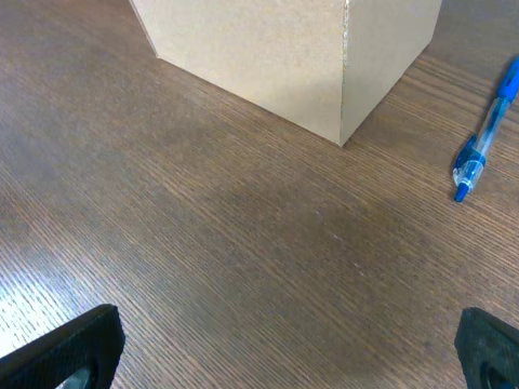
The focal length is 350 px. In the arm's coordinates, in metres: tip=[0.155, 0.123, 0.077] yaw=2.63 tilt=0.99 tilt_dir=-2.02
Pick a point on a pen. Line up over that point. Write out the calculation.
Pen: at (470, 161)
Spot straight below the gripper: (309, 361)
Error right in the image ≈ 0.103 m
Error up in the image ≈ 0.109 m
Image right, in the arm's axes = (cos(yaw), sin(yaw)) = (cos(2.63), sin(2.63)) = (-0.872, 0.490)
Image up, in the arm's axes = (-sin(yaw), cos(yaw)) = (-0.490, -0.872)
Move = error right × image right + error up × image up = 0.103 × (-0.872, 0.490) + 0.109 × (-0.490, -0.872) = (-0.143, -0.045) m
Goal = tip + move = (0.155, 0.123) + (-0.143, -0.045) = (0.012, 0.078) m
Length of the move = √((-0.143)² + (-0.045)²) = 0.150 m
Lined up before the move (within 0.02 m)? 0.150 ≥ 0.02, so no
